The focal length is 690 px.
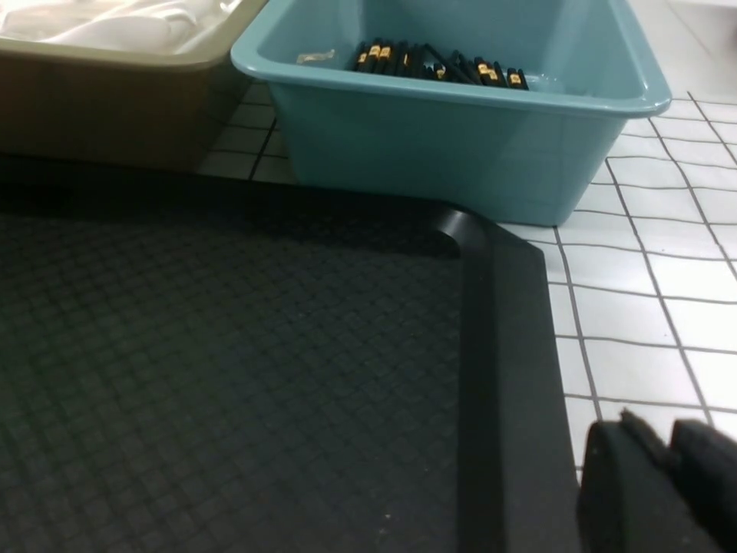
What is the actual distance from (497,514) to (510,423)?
1.46 inches

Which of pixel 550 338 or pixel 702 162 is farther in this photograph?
pixel 702 162

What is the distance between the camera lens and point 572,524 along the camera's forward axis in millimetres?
218

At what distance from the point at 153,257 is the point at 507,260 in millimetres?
178

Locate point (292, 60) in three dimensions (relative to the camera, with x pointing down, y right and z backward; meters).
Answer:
(-0.134, -0.047, -0.438)

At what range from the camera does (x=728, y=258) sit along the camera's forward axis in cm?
37.7

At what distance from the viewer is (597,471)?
3.80 inches

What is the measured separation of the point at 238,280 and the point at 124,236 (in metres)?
0.073

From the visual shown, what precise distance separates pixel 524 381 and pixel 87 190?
27.4 cm

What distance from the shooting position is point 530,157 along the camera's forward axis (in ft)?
1.183

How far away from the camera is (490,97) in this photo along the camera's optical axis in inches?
12.98

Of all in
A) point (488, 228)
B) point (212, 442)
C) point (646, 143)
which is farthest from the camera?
point (646, 143)

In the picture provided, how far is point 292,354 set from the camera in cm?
30.9

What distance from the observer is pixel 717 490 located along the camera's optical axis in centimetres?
9.1

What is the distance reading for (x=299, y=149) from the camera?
39.3 cm

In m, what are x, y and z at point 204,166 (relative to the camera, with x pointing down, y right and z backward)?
(-0.069, -0.102, -0.441)

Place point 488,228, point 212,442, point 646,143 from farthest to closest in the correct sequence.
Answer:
point 646,143 → point 488,228 → point 212,442

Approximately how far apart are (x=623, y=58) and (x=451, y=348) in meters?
0.201

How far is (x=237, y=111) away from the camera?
0.495 m

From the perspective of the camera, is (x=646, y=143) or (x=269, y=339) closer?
(x=269, y=339)

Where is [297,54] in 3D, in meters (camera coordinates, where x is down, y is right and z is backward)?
(-0.141, -0.045, -0.450)

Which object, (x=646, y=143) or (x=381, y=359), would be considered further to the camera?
(x=646, y=143)

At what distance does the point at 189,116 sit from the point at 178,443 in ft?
0.639
